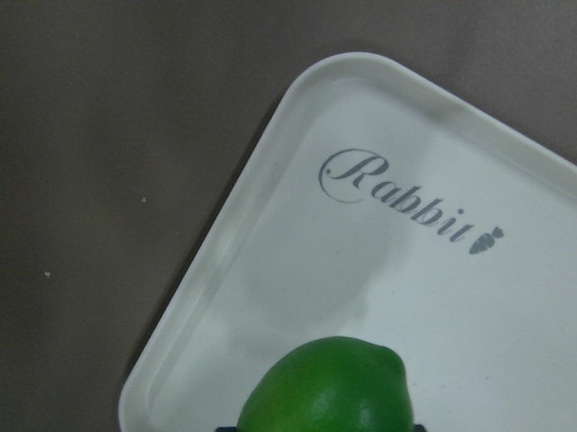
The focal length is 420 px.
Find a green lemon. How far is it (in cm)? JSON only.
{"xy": [325, 390], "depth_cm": 12.9}
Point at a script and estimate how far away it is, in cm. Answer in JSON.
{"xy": [407, 205], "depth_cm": 19.7}
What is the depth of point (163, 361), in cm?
21.2
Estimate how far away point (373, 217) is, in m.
0.20
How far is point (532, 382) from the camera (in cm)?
20.3
